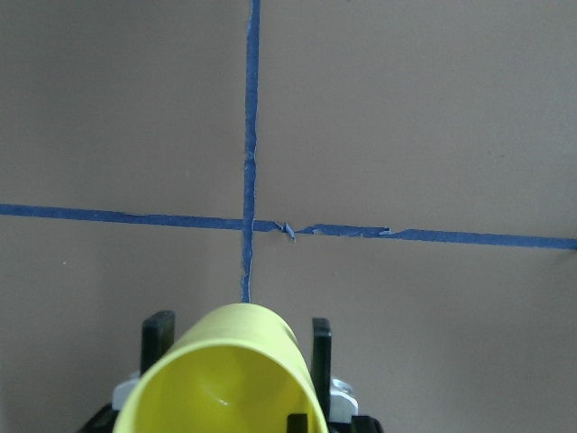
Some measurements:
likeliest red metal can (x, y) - Not in frame.
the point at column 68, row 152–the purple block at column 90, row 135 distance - Purple block not found.
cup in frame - Yes.
